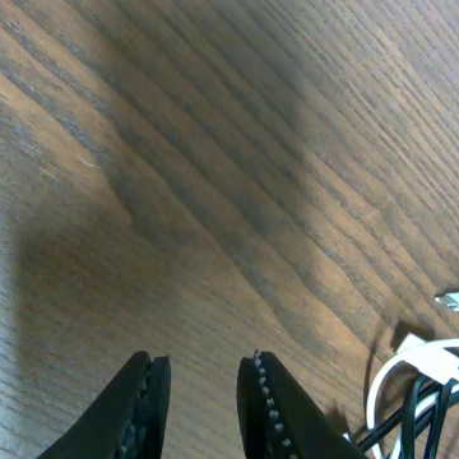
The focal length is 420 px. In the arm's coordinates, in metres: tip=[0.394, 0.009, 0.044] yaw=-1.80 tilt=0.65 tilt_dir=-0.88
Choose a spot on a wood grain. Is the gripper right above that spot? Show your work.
Wood grain: at (198, 180)
Going straight down, the gripper lands at: (138, 332)
Error right in the picture ≈ 0.021 m
Error up in the picture ≈ 0.054 m
Picture right, in the arm's axes = (cos(yaw), sin(yaw)) = (cos(-1.80), sin(-1.80)) = (-0.227, -0.974)
Picture up, in the arm's axes = (-sin(yaw), cos(yaw)) = (0.974, -0.227)
Move = error right × picture right + error up × picture up = 0.021 × (-0.227, -0.974) + 0.054 × (0.974, -0.227) = (0.048, -0.033) m
Target = tip + move = (0.394, 0.009) + (0.048, -0.033) = (0.442, -0.024) m
Length of the move = √(0.048² + (-0.033)²) = 0.058 m
Lined up (within 0.02 m)? 0.058 ≥ 0.02, so no
